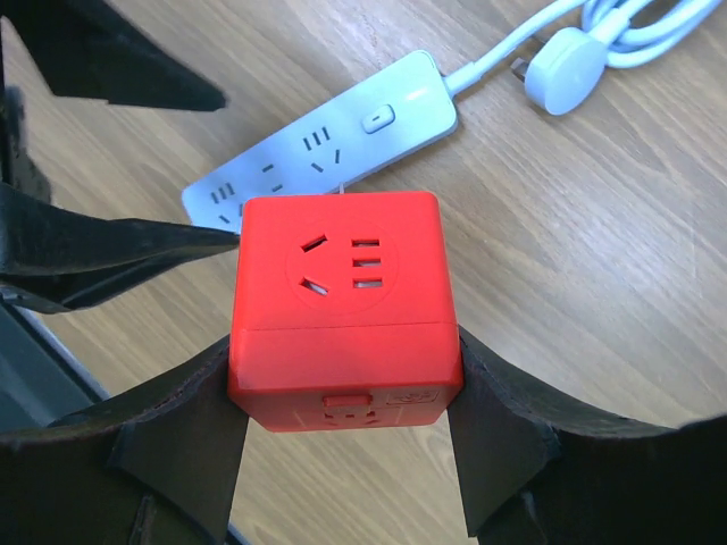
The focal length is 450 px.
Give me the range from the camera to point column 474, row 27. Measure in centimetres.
24.1 cm
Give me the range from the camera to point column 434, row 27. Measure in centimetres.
24.6 cm
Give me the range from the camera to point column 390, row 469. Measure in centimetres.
31.2 cm
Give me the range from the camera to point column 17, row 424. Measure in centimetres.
40.6 cm
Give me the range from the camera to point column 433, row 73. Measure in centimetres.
22.6 cm
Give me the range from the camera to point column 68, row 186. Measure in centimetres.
34.2 cm
